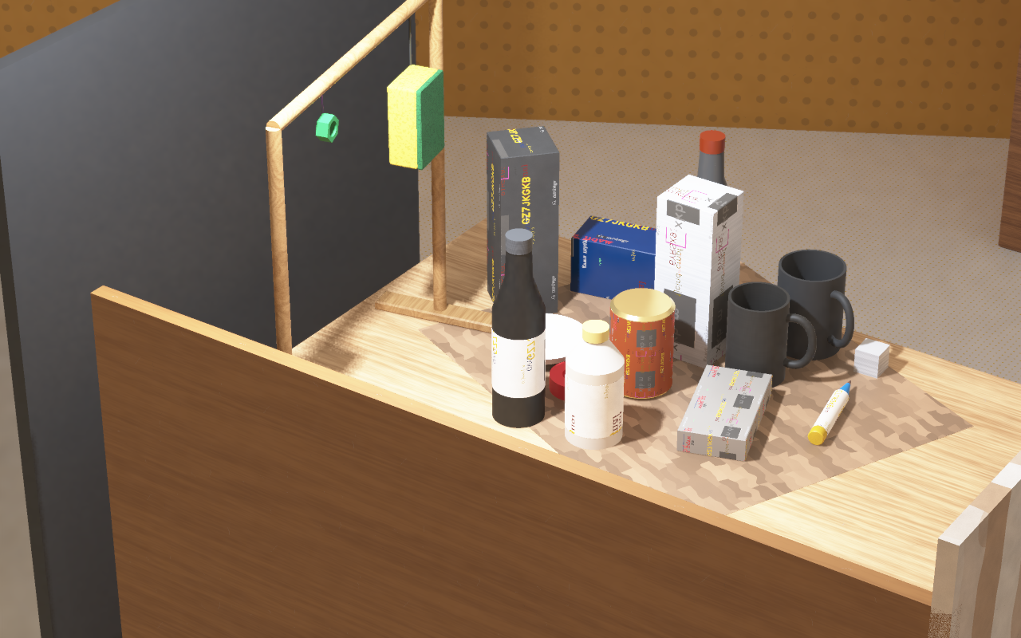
**Question:** From this vantage point, how far off is pixel (725, 311)? No need to be exact. Tell me briefly.
**Answer:** 3.0 m from the camera.

**Question:** What's the camera's distance to the can @ (644, 340)? No need to be exact. Tell me briefly.
**Answer:** It's roughly 2.9 m from the lens.

**Question:** What distance is the box @ (523, 204) from the camera at? No need to be exact. Tell me briefly.
**Answer:** The camera is 3.0 m from the box @ (523, 204).

**Question:** Using depth, how far is the bottle @ (594, 389) from the box @ (523, 204)? No need to be exact. Tell me briefly.
**Answer:** Approximately 0.3 m.

**Question:** So how far away from us is pixel (668, 298) in this picture? No need to be exact. Tell me briefly.
**Answer:** The camera is 2.9 m from pixel (668, 298).

**Question:** What margin of depth does pixel (752, 261) have over pixel (199, 213)? No need to be exact. Tell me briefly.
**Answer:** Around 2.1 m, I think.

**Question:** Looking at this photo, what's the depth of the bottle @ (594, 389)? No need to be exact. Tell me briefly.
**Answer:** I'd estimate 2.8 m.

